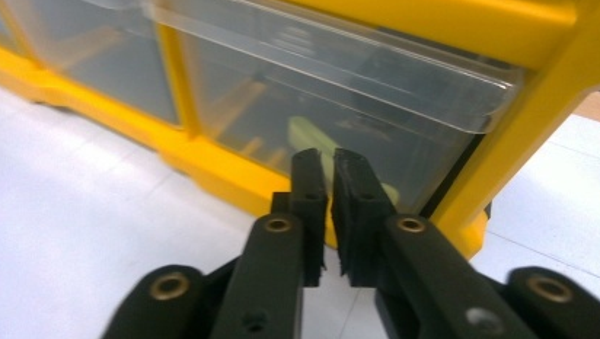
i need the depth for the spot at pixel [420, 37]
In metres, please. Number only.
0.077
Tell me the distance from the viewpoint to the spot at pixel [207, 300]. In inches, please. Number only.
2.2
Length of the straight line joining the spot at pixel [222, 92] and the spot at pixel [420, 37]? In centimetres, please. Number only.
8.3
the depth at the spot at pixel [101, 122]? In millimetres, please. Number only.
204
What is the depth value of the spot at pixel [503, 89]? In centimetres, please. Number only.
7.2
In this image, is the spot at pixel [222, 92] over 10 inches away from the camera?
Nope.
